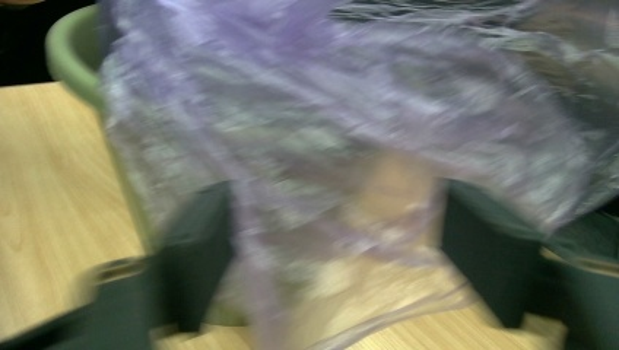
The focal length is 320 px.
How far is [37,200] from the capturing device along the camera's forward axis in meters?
0.312

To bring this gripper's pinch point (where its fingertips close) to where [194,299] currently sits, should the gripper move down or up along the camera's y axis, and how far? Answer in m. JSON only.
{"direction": "down", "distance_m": 0.019}

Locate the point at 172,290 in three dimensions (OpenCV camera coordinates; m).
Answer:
(-0.027, 0.023, 0.062)

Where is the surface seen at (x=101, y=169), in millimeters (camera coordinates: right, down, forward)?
(-239, -6, 363)

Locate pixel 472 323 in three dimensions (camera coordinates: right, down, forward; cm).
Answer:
(15.7, 14.3, 30.3)

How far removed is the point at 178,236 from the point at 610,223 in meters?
2.280

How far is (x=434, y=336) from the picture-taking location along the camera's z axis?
0.285 metres

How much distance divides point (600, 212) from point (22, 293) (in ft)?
7.712

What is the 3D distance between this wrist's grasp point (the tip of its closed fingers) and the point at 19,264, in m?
0.295

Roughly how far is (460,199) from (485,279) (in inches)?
0.79

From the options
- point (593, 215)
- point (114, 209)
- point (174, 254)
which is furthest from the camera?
point (593, 215)

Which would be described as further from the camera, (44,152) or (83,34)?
(44,152)

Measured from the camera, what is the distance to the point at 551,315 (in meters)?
0.062

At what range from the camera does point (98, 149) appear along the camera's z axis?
0.390 metres

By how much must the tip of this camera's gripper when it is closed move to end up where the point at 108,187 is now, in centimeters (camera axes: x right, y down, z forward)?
(-22.7, 0.7, 23.2)

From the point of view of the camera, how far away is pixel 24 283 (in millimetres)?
249

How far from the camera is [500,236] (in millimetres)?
68

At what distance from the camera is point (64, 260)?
270 mm

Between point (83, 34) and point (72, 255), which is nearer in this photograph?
point (83, 34)

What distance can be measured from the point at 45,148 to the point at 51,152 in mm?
12

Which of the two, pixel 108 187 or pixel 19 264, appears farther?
pixel 108 187

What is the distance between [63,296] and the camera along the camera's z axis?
0.247m

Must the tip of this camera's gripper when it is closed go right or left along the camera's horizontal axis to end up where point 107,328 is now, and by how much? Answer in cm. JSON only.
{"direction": "left", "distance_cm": 3.9}

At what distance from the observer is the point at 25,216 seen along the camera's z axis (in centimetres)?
29.6

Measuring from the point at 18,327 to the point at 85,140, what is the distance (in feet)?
0.798

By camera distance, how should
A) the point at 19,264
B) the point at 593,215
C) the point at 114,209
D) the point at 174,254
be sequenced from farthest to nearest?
the point at 593,215, the point at 114,209, the point at 19,264, the point at 174,254
